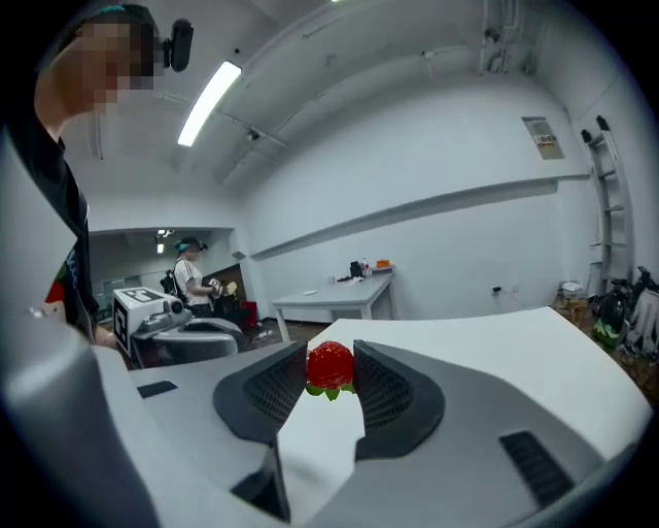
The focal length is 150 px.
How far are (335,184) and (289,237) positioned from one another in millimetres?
1075

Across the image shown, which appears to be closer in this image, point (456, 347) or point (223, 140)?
point (456, 347)

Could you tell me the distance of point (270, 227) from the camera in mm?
2634

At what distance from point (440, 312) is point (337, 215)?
68.51 inches

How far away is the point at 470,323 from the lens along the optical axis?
14.93 inches

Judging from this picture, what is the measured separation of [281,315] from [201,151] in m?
2.95

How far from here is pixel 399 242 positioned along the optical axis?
1.72 meters

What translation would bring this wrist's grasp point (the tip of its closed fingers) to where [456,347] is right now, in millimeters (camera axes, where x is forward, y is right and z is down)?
(201, 330, 161)

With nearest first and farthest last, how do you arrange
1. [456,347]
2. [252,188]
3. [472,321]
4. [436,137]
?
[456,347]
[472,321]
[436,137]
[252,188]

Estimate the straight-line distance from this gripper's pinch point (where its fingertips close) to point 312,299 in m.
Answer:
1.20

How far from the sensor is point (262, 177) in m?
2.62

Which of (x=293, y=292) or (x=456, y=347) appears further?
(x=293, y=292)

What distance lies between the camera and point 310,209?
2.17 meters

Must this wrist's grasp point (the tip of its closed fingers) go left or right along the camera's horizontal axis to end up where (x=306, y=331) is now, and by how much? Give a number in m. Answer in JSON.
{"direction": "left", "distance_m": 0.379}

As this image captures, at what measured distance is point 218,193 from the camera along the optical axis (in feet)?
8.73

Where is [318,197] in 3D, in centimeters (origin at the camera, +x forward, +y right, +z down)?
(206.9, -16.5, -91.8)

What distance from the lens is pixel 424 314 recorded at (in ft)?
5.39

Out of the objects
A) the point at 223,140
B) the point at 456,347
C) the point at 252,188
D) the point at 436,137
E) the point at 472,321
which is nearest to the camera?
the point at 456,347

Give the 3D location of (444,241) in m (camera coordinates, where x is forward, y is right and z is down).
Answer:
(1.455, 1.223, -0.233)

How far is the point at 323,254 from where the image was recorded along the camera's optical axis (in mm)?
2260

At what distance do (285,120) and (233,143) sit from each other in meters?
1.08

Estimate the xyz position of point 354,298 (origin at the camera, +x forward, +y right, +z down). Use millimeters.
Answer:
(1039, 164, 238)

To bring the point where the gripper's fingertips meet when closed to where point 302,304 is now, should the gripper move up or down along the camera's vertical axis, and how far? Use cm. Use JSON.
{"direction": "down", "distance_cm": 28.9}

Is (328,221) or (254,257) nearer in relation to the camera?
(328,221)

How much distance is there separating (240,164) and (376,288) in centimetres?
305.9

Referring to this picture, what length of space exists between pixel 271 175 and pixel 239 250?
1595 millimetres

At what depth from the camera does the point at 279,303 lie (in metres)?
1.43
